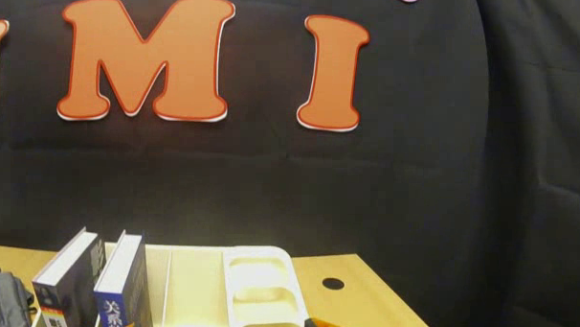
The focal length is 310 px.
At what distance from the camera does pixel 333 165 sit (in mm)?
693

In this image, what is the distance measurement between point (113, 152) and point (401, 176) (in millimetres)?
681

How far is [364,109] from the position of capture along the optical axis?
2.231ft

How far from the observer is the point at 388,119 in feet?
2.317

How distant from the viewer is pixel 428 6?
2.309ft

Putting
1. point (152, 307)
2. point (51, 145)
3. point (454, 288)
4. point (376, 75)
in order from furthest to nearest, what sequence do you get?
point (454, 288), point (376, 75), point (51, 145), point (152, 307)

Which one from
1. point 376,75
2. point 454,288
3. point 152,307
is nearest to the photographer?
point 152,307

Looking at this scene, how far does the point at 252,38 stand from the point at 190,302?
22.35 inches

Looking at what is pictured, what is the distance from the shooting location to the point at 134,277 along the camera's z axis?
0.282 meters

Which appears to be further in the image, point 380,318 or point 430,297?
point 430,297

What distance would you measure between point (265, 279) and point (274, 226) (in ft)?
1.032

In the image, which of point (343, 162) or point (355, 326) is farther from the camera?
point (343, 162)

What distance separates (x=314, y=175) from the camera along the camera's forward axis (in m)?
0.685

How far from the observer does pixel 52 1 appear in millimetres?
415

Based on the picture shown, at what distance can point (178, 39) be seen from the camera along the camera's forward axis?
0.522 metres

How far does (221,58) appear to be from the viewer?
0.560 m

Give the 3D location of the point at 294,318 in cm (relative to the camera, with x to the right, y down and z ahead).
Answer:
(1.5, 20.8, 32.7)

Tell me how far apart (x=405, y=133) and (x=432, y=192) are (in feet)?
0.712

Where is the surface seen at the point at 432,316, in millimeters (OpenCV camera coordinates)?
(590, 614, 946)

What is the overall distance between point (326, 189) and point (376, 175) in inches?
5.38

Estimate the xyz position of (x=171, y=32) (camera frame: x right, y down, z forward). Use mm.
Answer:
(-208, -297, 515)

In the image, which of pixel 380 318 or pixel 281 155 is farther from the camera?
pixel 281 155

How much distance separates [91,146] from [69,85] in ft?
0.502
